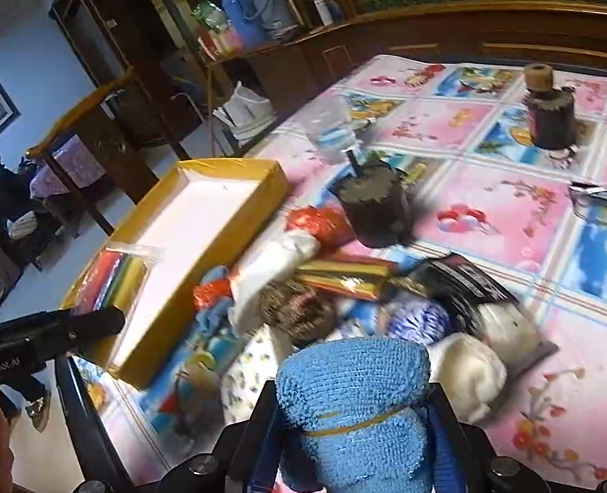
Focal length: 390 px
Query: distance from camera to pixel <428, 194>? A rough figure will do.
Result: roughly 391 mm
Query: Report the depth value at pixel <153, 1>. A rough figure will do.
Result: roughly 2093 mm
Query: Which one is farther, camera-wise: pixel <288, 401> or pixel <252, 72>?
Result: pixel <252, 72>
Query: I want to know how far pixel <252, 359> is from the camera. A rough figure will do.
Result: roughly 273 mm
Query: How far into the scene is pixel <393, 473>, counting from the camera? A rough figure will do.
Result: roughly 87 mm
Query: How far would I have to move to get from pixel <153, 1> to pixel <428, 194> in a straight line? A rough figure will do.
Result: roughly 2621 mm
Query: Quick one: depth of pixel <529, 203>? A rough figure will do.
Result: roughly 322 mm
